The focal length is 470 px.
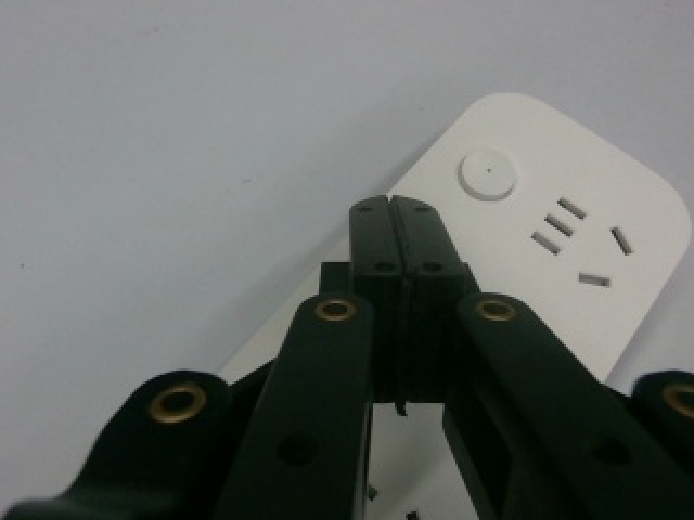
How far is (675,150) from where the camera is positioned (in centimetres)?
16.6

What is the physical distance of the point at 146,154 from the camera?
0.544ft

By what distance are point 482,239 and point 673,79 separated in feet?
0.412

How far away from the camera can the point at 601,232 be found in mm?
121

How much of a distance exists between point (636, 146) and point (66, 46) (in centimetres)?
22.0

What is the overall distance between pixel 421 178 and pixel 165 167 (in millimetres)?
91

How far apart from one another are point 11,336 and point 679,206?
19.4 cm

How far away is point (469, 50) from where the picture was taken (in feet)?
0.602

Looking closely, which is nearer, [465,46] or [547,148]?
[547,148]

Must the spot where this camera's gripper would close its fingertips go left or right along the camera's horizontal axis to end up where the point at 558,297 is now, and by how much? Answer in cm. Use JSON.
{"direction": "right", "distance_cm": 4.5}

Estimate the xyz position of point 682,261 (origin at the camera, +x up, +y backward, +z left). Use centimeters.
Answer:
(0.0, -14.9, -10.9)

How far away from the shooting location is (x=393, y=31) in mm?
188

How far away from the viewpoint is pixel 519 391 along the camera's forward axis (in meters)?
0.058

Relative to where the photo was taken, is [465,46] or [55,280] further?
[465,46]

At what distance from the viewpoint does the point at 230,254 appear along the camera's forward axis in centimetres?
15.0

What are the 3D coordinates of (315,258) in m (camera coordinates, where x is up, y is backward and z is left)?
(0.000, -0.149, 0.010)

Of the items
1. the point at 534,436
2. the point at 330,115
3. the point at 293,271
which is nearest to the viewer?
the point at 534,436

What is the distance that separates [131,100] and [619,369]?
0.188 metres

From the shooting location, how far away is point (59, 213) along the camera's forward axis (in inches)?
6.19

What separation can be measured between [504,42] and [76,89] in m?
0.166

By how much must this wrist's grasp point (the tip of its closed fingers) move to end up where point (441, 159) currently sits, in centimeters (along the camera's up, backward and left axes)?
(2.3, -2.2, -1.9)

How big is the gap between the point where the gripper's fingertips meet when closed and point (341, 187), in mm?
56

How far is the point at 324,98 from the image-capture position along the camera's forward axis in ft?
0.573

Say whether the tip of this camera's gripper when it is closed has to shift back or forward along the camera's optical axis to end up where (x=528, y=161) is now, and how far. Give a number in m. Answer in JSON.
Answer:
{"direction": "forward", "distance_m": 0.021}

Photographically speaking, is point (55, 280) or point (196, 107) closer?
point (55, 280)

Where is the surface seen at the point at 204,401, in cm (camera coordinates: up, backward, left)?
(-1.8, -6.1, 1.8)

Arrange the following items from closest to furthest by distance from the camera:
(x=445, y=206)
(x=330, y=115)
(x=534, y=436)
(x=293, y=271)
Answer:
1. (x=534, y=436)
2. (x=445, y=206)
3. (x=293, y=271)
4. (x=330, y=115)
